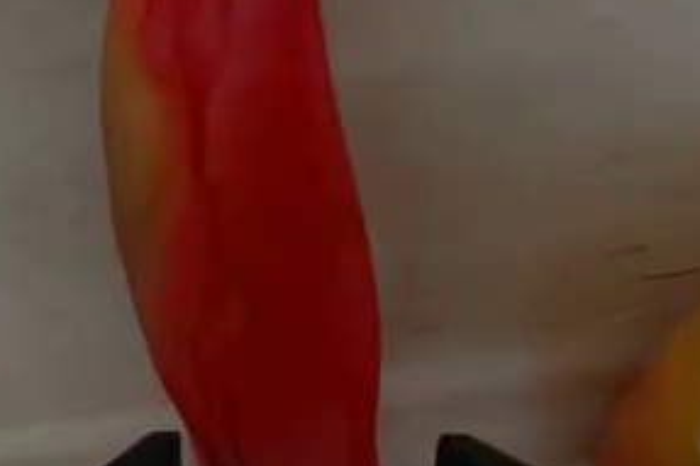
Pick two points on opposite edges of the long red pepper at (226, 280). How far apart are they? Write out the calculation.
Physical size: about 3.0 cm
Opposite edges: (136, 296), (369, 255)
Apparent size = sqrt((369 - 136)^2 + (296 - 255)^2) = 237 px
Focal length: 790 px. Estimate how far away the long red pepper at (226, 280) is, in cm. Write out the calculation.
Depth = focal length * physical size / apparent size = 790 * 3.0 / 237 = 10.0 cm
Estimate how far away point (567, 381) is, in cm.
13.4
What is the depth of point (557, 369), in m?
0.132
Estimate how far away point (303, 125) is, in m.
0.092
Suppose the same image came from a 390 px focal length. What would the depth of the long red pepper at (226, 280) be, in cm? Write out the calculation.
Depth = focal length * physical size / apparent size = 390 * 3.0 / 237 = 4.9 cm
